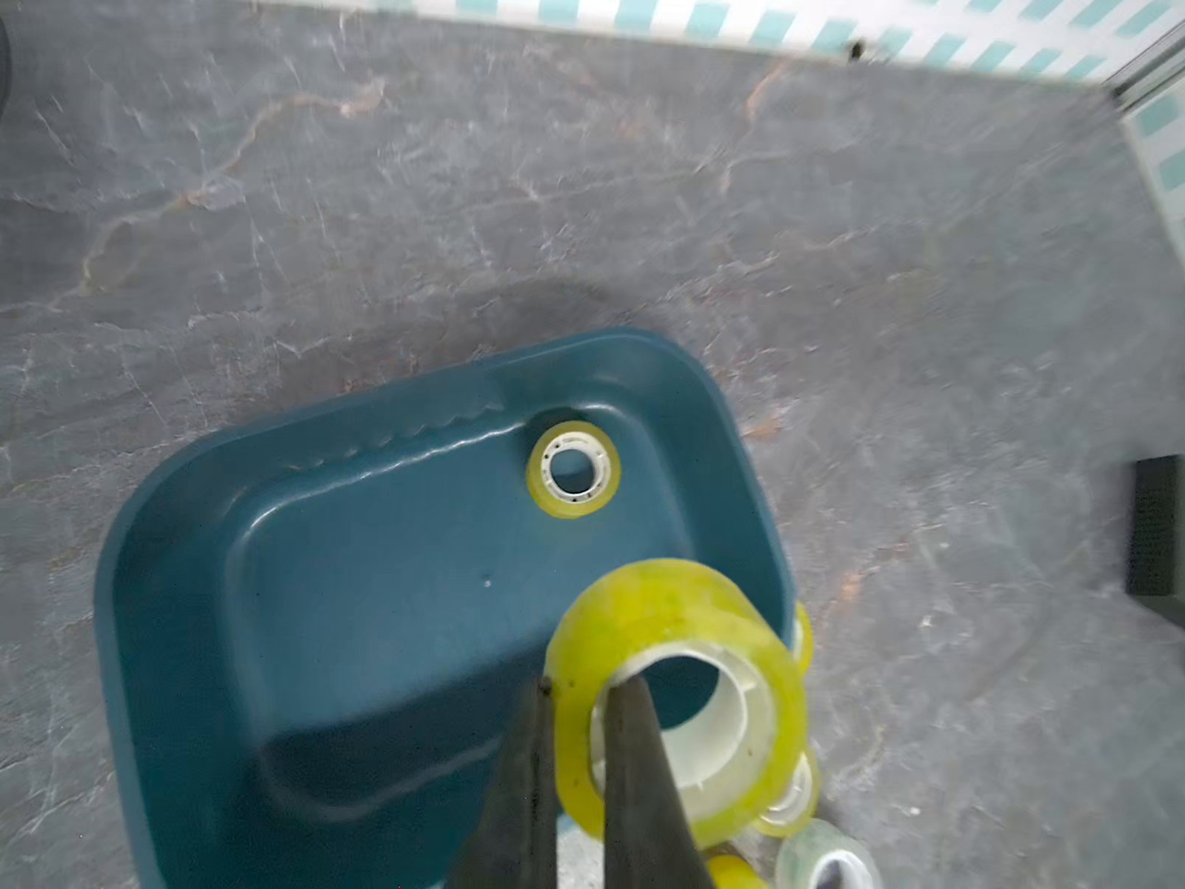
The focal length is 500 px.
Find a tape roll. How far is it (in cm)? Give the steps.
Position in the image: (579, 436)
Edge pixels: (573, 421), (573, 518)
Size in the image = 518 - 421 = 97 px
Actual size: about 4.7 cm
Distance = focal length * actual size / size in the image = 500 * 4.7 / 97 = 24.2 cm
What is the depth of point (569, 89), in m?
0.334
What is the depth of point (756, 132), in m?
0.364
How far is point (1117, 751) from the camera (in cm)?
30.9
